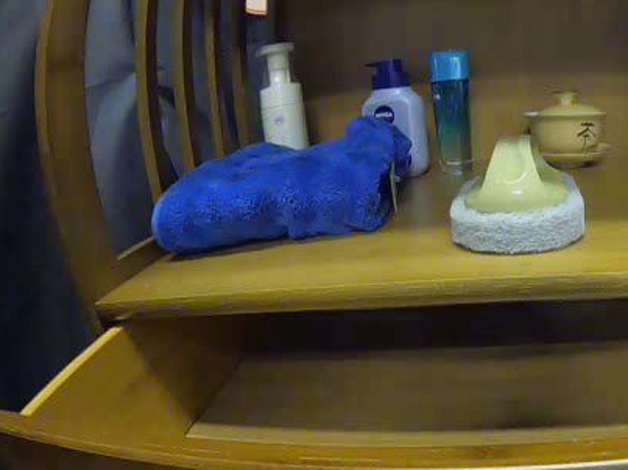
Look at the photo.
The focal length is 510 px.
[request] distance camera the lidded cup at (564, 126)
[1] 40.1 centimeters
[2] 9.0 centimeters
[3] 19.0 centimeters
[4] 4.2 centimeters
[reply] [1] 40.1 centimeters
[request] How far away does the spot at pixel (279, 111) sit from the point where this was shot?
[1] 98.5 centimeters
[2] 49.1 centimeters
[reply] [2] 49.1 centimeters
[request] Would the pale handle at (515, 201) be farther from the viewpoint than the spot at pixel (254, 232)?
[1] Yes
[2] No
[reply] [2] No
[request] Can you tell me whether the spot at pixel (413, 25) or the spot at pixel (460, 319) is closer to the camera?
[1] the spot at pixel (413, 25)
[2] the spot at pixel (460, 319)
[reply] [2] the spot at pixel (460, 319)
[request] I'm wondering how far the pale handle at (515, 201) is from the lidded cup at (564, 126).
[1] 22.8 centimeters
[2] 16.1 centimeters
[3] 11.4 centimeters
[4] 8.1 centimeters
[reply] [1] 22.8 centimeters
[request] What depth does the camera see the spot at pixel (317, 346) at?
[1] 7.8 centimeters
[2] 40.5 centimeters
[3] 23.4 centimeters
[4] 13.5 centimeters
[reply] [2] 40.5 centimeters
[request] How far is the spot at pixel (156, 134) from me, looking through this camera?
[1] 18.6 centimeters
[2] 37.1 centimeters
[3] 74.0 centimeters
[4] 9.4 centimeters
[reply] [2] 37.1 centimeters
